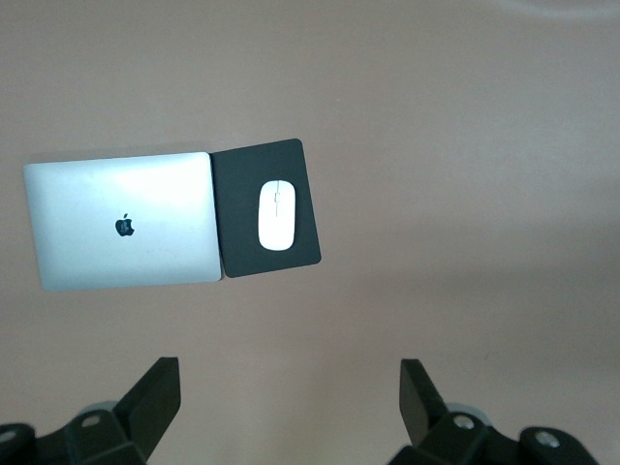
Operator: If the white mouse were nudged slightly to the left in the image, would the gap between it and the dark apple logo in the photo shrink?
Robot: Yes.
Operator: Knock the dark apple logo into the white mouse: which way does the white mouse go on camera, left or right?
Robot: Right.
